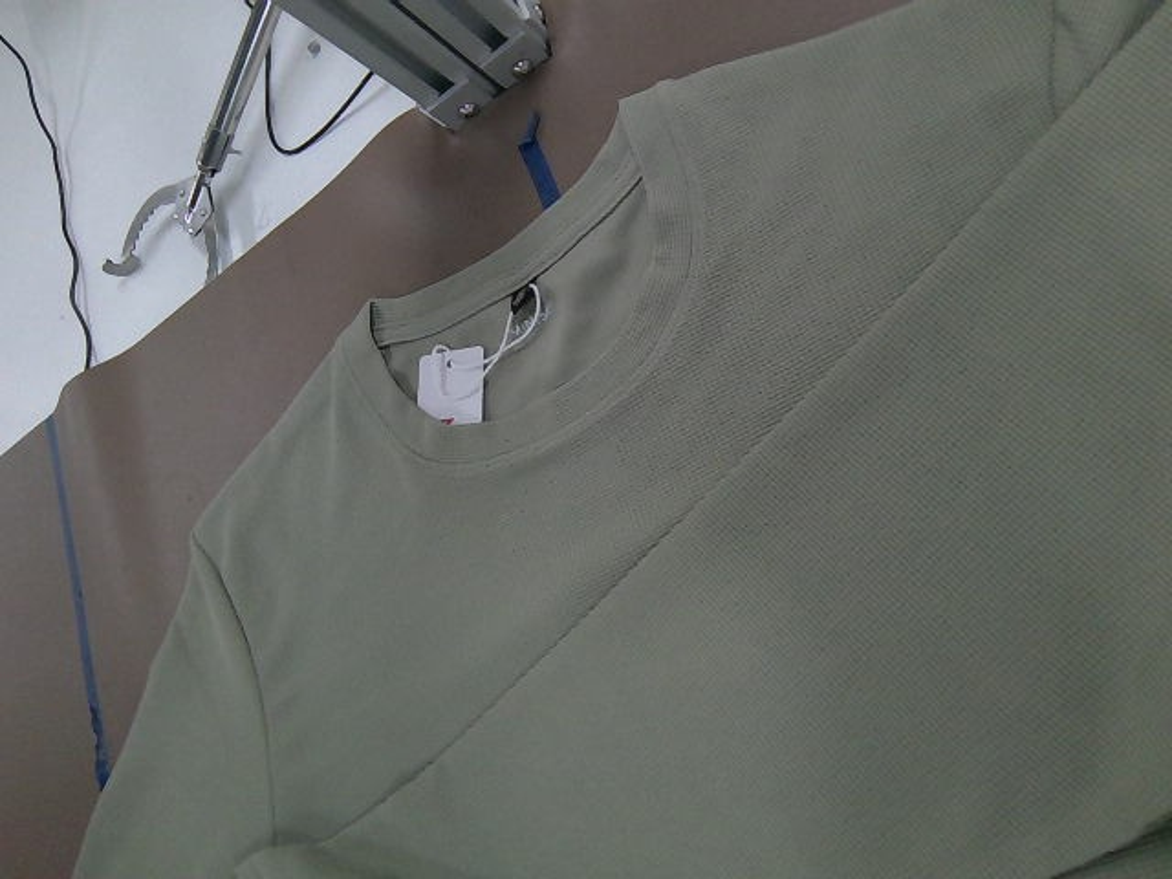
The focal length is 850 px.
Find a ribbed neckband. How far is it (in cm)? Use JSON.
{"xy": [641, 151], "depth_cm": 36.4}
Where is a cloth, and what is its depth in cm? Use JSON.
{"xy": [779, 585], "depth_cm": 31.2}
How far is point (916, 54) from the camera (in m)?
0.31
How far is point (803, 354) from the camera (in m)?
0.32
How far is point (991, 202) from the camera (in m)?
0.29
